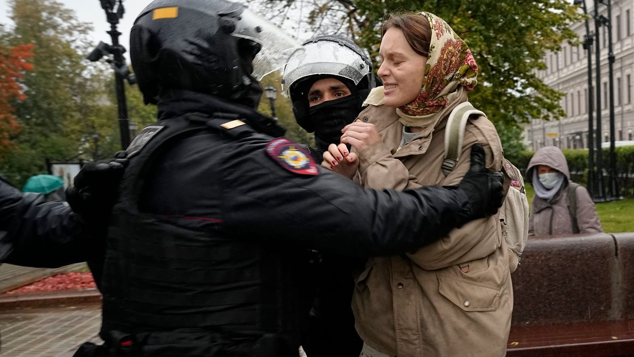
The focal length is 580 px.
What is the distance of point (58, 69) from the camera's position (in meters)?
20.2

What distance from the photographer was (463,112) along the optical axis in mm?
1824

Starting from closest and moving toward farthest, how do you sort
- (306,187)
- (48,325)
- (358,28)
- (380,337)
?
1. (306,187)
2. (380,337)
3. (48,325)
4. (358,28)

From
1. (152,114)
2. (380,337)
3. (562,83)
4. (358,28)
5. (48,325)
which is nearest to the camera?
(380,337)

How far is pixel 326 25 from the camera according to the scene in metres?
15.0

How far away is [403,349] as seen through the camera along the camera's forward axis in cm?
184

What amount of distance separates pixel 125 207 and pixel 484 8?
13.2 meters

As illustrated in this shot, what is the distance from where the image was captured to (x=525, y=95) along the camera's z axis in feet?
59.5

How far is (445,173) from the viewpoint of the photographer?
1.85 metres

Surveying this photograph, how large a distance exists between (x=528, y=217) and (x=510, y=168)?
7.5 inches

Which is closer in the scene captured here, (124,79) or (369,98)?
(369,98)

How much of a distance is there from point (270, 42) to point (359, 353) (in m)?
1.36

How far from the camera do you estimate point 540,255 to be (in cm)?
438

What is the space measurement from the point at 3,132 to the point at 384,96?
39.4ft

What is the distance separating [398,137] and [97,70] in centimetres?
2172

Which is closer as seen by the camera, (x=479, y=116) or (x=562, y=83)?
(x=479, y=116)

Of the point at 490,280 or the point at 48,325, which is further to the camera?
the point at 48,325

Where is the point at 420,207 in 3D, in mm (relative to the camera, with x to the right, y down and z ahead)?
(296, 82, 1644)

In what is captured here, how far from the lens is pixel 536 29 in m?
15.7

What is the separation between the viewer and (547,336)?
4348 millimetres

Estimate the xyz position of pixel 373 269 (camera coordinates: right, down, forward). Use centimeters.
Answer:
(19, 31, 195)

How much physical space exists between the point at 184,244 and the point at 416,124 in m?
0.86

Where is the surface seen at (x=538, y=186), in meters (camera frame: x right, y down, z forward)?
(2.10, 0.08, 5.44)
